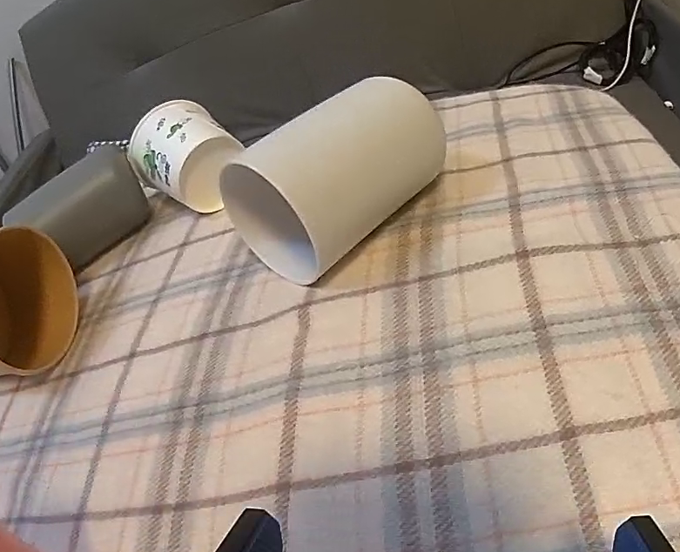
| farther from viewpoint the spot at 662,117 vs the spot at 490,535 | the spot at 662,117 |
| farther of the spot at 514,35 and the spot at 43,477 | the spot at 514,35 |
| distance camera to the spot at 135,95 | 97.9 centimetres |
| nearer the camera, the spot at 608,550 or the spot at 568,366 | the spot at 608,550 |
| the spot at 608,550 distance from the spot at 43,477 | 25.4 centimetres |
